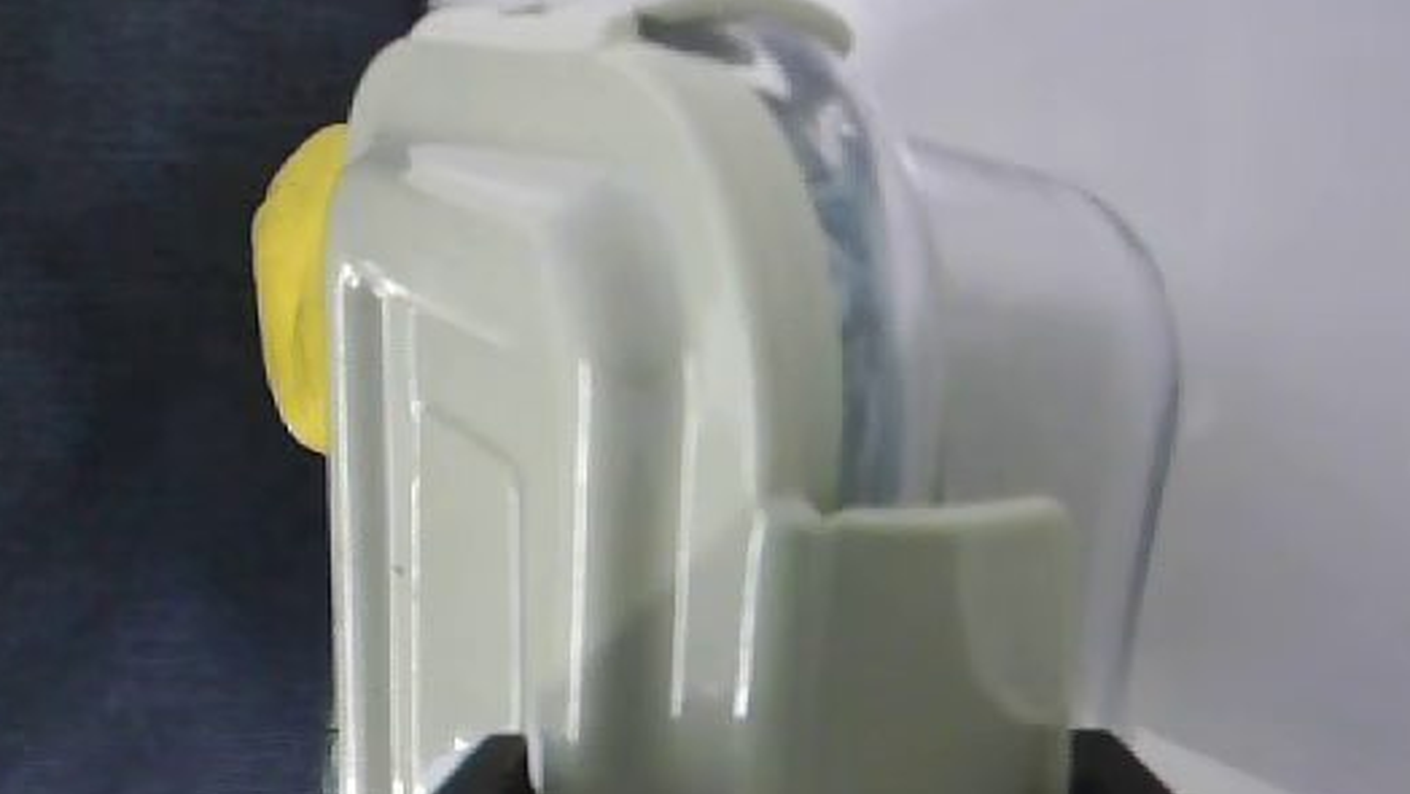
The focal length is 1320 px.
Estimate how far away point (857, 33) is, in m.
0.16
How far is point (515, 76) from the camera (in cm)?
11.3
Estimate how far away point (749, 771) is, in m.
0.09
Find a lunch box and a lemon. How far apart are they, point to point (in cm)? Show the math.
Lunch box: pixel (722, 488), depth ≈ 9.1 cm
Lemon: pixel (297, 283), depth ≈ 25.2 cm
Gap across the image ≈ 10.1 cm
Depth gap = 25.2 − 9.1 = 16.1 cm
Distance = √(gap across the image² + depth gap²) = √(10.1² + 16.1²) = 19.0 cm
